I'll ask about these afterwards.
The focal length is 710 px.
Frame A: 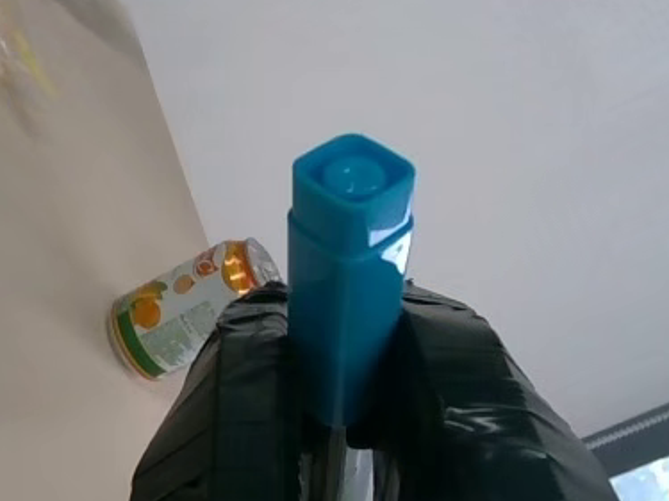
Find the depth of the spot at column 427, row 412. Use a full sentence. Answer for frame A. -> The image puts the spot at column 427, row 412 at a depth of 67 mm.
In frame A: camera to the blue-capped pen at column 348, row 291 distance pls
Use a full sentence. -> The depth of the blue-capped pen at column 348, row 291 is 70 mm.
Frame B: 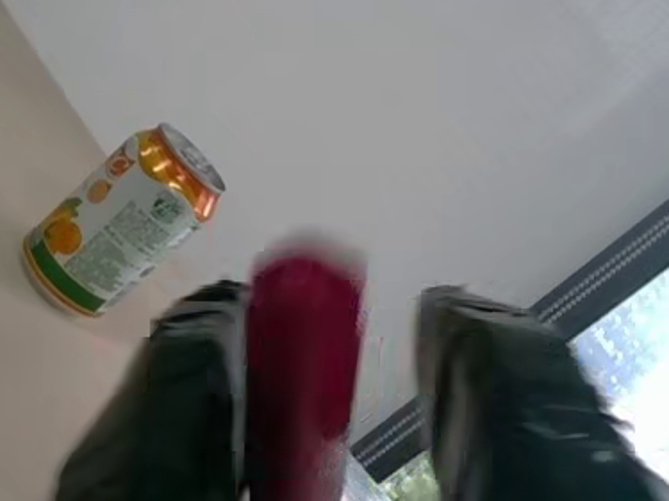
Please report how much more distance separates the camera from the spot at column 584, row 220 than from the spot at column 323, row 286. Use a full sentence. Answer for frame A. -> How much farther the spot at column 584, row 220 is than the spot at column 323, row 286 from the camera: 681 mm.
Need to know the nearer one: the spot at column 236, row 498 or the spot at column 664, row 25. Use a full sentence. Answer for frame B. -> Between the spot at column 236, row 498 and the spot at column 664, row 25, the lens is nearest to the spot at column 236, row 498.
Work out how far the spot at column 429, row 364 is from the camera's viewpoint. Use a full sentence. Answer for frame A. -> The range from the camera to the spot at column 429, row 364 is 70 mm.
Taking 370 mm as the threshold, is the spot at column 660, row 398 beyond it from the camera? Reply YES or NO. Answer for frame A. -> YES
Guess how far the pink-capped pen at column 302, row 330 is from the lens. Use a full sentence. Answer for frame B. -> The pink-capped pen at column 302, row 330 has a depth from the camera of 80 mm.
